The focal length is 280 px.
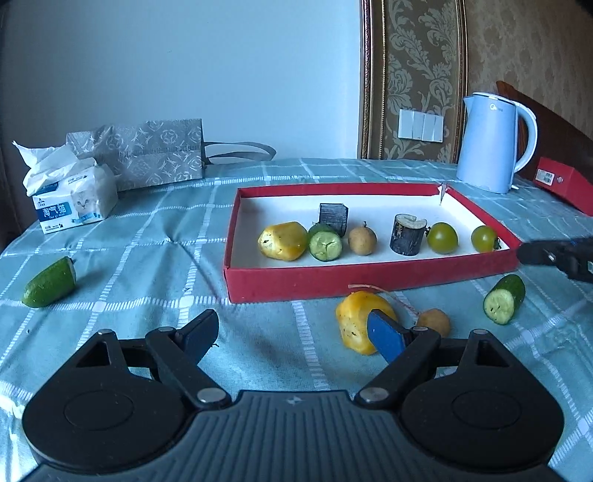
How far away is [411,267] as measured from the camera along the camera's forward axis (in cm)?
21.1

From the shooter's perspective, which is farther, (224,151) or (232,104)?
(232,104)

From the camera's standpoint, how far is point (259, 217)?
13.68 inches

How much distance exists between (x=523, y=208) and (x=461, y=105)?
0.483m

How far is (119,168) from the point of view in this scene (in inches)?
17.04

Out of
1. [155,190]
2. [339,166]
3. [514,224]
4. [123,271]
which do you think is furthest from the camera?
[339,166]

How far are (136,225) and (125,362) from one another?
322 millimetres

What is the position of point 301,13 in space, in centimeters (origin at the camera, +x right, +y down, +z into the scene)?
(2.0, -65.2, 57.2)

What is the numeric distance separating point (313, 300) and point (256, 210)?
0.597 feet

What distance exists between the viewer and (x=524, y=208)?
44.3 cm

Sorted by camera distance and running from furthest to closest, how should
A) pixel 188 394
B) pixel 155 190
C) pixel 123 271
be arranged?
pixel 155 190
pixel 123 271
pixel 188 394

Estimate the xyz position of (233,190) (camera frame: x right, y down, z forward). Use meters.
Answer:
(-0.101, -0.095, 0.452)

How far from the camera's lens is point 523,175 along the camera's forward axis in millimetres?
761

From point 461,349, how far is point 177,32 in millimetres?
867

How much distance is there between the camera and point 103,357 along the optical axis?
0.254 ft

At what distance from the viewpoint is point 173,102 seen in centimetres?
64.3

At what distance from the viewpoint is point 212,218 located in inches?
14.00

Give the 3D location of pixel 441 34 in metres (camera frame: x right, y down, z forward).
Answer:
(0.475, -0.683, 0.596)

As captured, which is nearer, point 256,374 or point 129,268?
point 256,374

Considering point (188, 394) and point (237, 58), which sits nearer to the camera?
point (188, 394)

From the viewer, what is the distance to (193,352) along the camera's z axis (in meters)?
0.104

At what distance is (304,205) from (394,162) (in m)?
0.437

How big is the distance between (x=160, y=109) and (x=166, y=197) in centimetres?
40.7
